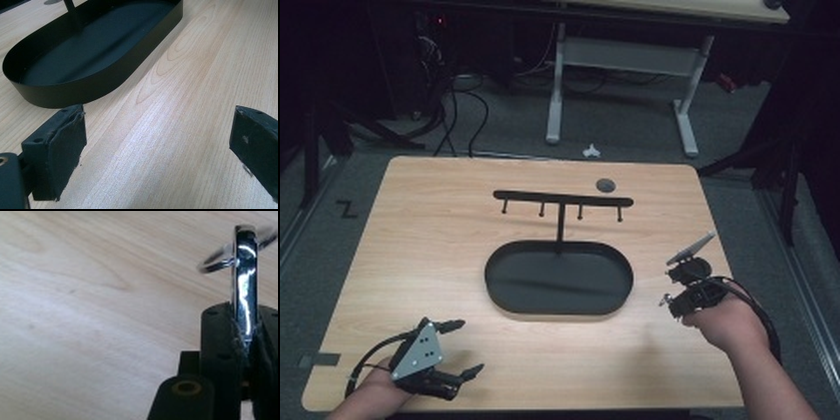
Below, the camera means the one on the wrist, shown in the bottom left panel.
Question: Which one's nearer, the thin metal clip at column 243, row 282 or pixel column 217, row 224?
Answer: The thin metal clip at column 243, row 282, it seems.

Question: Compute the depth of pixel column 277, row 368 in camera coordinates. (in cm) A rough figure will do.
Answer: Somewhere near 7 cm.

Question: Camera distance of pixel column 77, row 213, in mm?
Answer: Around 187 mm.

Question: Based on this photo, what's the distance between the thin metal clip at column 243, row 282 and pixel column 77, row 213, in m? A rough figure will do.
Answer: That's roughly 0.12 m.

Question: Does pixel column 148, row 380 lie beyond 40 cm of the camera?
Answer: No

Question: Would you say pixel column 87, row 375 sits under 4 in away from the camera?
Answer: No

